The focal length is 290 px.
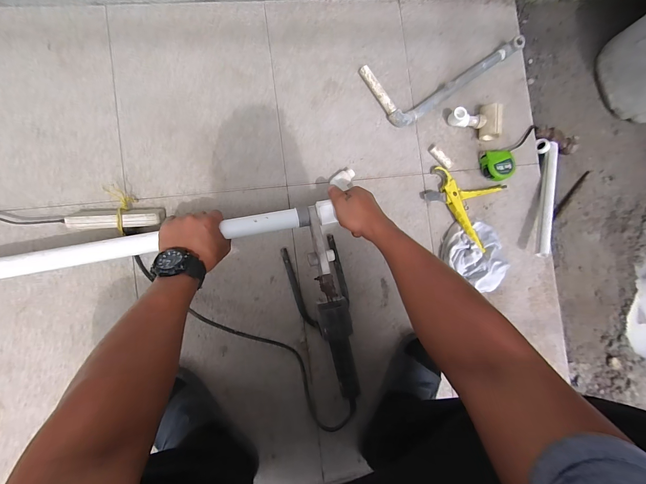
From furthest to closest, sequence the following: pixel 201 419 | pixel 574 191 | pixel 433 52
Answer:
pixel 574 191 → pixel 433 52 → pixel 201 419

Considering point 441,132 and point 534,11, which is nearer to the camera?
point 441,132

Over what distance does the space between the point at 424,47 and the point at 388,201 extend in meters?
0.380

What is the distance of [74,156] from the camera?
1.792 feet

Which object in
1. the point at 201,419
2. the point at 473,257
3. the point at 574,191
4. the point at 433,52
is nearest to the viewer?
the point at 201,419

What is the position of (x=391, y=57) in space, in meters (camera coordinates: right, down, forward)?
(0.156, -0.422, 0.668)

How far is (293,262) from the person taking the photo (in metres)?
0.597

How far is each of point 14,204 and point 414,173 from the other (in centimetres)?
77.8

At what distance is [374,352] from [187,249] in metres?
0.424

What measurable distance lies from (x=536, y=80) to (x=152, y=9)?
949 millimetres

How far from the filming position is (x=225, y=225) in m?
0.480

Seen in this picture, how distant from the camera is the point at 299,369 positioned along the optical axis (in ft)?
1.948

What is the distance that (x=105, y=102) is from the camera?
56.1 centimetres

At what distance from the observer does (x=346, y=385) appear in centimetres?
48.5

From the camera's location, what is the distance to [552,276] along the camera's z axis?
0.714 m

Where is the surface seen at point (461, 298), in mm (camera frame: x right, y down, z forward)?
(149, 61, 315)

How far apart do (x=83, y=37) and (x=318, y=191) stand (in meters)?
0.542

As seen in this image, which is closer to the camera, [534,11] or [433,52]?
[433,52]

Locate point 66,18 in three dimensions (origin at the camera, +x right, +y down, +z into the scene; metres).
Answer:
(-0.493, -0.431, 0.561)

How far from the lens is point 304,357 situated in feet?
1.950

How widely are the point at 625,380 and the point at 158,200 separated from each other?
1.230 meters

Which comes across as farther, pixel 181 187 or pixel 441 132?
pixel 441 132

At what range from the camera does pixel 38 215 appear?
536mm
